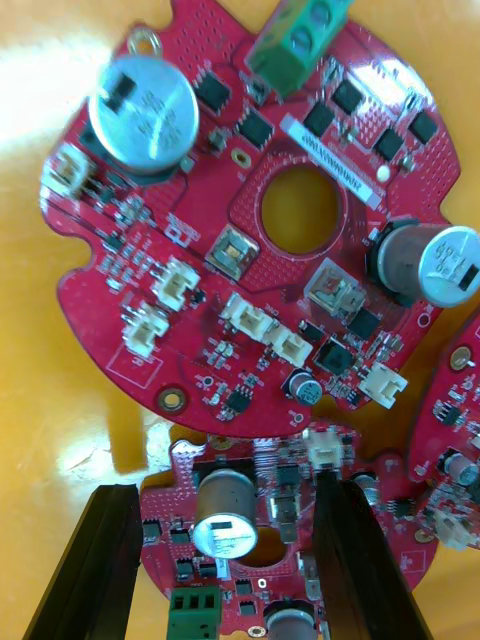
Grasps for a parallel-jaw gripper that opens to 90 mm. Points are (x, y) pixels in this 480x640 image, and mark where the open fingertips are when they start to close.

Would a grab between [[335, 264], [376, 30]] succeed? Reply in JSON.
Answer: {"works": false, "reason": "misses"}

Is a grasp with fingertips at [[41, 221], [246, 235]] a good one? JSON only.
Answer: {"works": false, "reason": "slips"}

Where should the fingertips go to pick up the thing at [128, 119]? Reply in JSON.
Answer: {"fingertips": [[32, 124], [248, 135]]}

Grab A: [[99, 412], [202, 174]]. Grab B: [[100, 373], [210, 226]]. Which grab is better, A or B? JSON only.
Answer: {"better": "B", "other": "blocked"}

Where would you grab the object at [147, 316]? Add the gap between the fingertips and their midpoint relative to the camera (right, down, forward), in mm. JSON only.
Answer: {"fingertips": [[93, 400], [235, 209]], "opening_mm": 48, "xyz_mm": [-13, -1, 79]}

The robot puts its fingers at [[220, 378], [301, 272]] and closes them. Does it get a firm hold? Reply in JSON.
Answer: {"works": true}

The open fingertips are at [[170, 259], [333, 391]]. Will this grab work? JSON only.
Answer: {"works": false, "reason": "blocked"}

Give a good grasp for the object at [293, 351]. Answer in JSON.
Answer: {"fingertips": [[226, 381], [301, 272]]}

